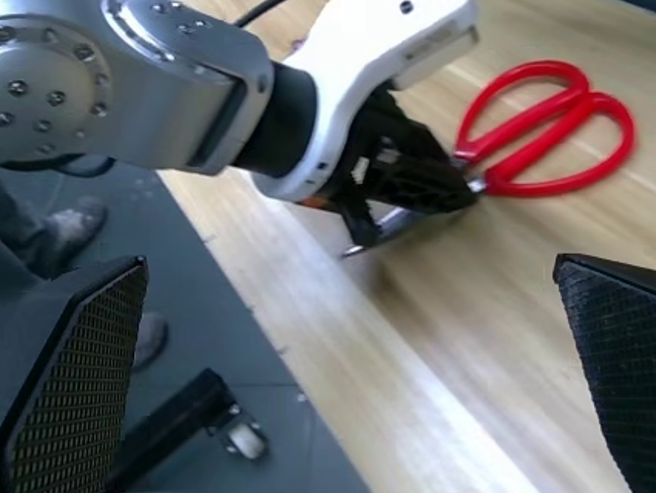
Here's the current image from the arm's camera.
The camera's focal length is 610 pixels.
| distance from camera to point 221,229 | 38 centimeters |
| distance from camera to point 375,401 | 29 centimeters |
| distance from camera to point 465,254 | 32 centimeters |
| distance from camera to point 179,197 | 41 centimeters |
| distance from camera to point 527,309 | 29 centimeters |
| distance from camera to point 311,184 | 26 centimeters |
